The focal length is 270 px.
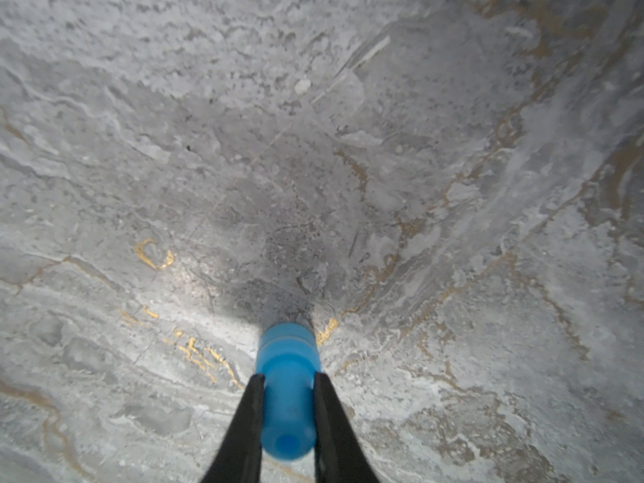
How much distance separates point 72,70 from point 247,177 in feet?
0.202

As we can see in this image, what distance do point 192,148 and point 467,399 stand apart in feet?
0.540

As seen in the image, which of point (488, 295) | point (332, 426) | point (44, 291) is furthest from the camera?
point (488, 295)

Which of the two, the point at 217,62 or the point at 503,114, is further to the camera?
the point at 503,114

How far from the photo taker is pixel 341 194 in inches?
4.02

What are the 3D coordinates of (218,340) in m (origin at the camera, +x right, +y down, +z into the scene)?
(-0.045, 0.039, 0.113)

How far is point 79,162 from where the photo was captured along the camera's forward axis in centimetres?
8.3

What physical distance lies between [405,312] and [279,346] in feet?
0.187

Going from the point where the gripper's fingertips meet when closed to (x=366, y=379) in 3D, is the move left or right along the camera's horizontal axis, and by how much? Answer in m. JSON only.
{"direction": "right", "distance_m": 0.030}

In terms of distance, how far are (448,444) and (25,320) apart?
20.4 centimetres

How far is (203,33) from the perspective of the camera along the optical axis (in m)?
0.079

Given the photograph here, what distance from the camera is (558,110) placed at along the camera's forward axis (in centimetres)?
10.6

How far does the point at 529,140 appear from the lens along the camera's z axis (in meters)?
0.108

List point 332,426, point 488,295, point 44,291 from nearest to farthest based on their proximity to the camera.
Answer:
point 332,426
point 44,291
point 488,295

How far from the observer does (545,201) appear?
117 millimetres

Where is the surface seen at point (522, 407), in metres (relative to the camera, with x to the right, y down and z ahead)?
(0.100, 0.078, 0.152)

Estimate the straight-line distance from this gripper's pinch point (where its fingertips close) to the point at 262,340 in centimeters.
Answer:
2.3

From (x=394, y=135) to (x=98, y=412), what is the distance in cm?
16.8

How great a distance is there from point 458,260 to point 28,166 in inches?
6.40

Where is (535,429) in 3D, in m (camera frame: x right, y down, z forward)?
(0.111, 0.092, 0.158)

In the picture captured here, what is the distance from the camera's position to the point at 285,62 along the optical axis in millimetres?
86

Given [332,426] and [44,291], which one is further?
[44,291]

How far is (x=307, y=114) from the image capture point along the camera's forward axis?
9.2 cm

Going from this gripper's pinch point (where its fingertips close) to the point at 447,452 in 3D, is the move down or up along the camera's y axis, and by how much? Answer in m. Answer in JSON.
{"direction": "down", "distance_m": 0.056}

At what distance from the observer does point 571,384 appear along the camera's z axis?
15.1cm

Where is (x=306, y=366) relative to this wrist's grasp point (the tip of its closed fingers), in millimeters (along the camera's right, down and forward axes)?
(4, -8, 0)

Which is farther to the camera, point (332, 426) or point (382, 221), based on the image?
point (382, 221)
